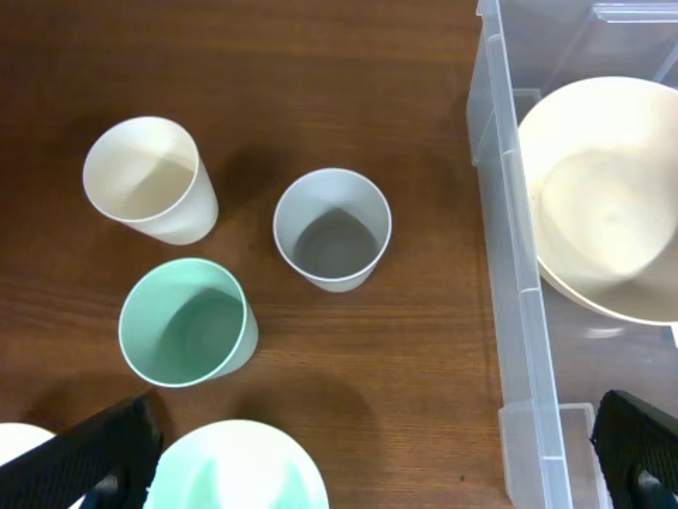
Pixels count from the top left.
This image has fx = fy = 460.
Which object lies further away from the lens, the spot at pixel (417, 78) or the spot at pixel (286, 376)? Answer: The spot at pixel (417, 78) is the more distant one.
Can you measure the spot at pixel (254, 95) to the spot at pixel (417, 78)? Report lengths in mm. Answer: Just about 153 mm.
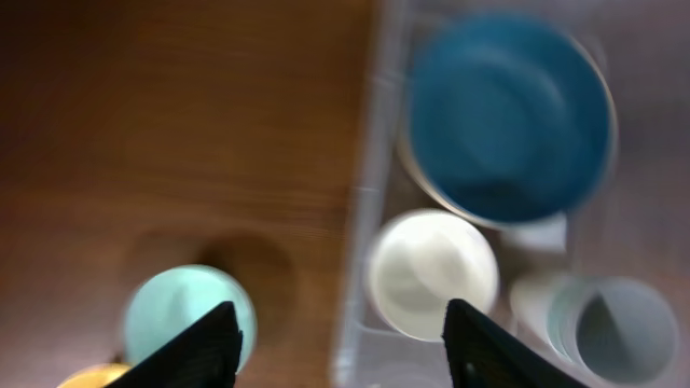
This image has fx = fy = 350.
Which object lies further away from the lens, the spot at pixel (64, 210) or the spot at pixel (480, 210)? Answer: The spot at pixel (64, 210) is the more distant one.
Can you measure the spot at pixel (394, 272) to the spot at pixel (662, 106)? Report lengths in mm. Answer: Just about 368 mm.
